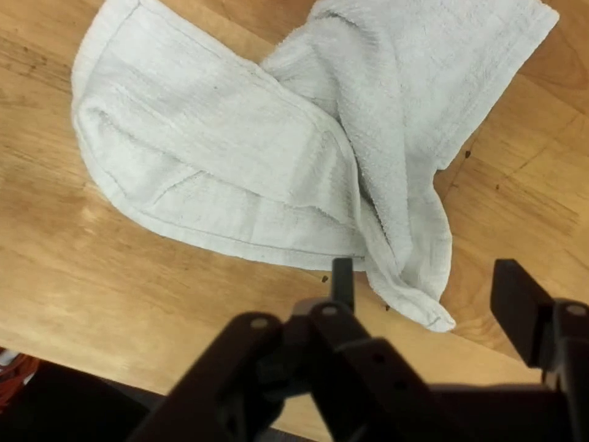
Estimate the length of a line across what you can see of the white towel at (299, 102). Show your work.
Real size ≈ 28.8 cm
Edges: (88, 31), (454, 155)
Size in the image = √((454 − 88)² + (155 − 31)²) = 386 px
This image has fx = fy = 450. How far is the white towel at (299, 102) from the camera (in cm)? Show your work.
Depth = focal length × real size ÷ size in the image = 450 × 28.8 ÷ 386 = 33.6 cm
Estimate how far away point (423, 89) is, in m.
0.366
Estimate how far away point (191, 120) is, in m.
0.319
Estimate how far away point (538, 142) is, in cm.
39.9
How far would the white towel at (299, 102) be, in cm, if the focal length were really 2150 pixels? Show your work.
Depth = focal length × real size ÷ size in the image = 2150 × 28.8 ÷ 386 = 160.4 cm
